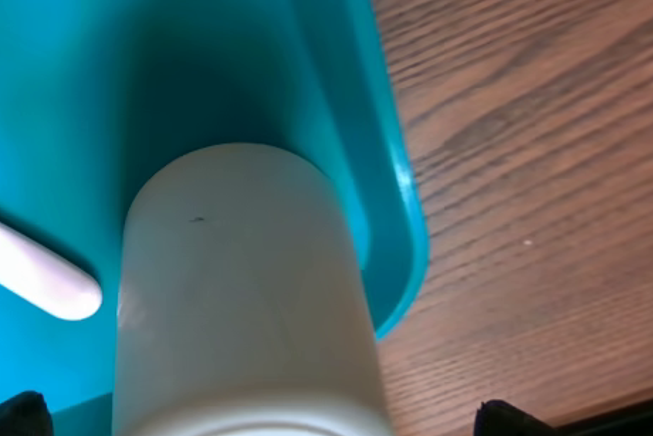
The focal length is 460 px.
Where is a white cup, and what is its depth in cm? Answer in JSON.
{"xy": [251, 428], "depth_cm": 7.7}
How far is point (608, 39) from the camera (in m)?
0.132
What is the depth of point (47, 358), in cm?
18.2
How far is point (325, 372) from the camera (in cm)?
8.1
